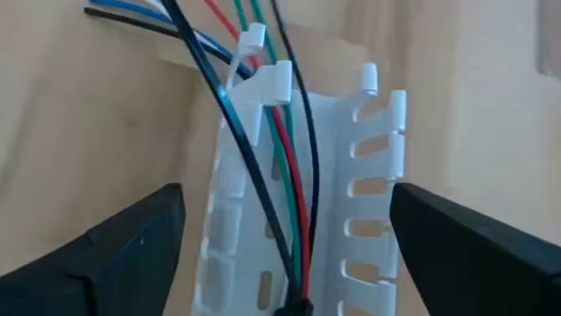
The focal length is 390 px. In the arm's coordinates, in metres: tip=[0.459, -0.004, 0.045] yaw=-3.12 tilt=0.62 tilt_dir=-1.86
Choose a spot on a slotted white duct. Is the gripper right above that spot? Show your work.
Slotted white duct: at (285, 217)
Spot straight below the gripper: (276, 209)
Error right in the image ≈ 0.006 m
Error up in the image ≈ -0.002 m
Image right, in the arm's axes = (cos(yaw), sin(yaw)) = (cos(-3.12), sin(-3.12)) = (-1.000, -0.022)
Image up, in the arm's axes = (-sin(yaw), cos(yaw)) = (0.022, -1.000)
Move = error right · image right + error up · image up = 0.006 · (-1.000, -0.022) + (-0.002) · (0.022, -1.000) = (-0.006, 0.002) m
Goal = tip + move = (0.459, -0.004) + (-0.006, 0.002) = (0.453, -0.002) m
Length of the move = √((-0.006)² + 0.002²) = 0.006 m
Lined up (within 0.02 m)? 0.006 < 0.02, so yes
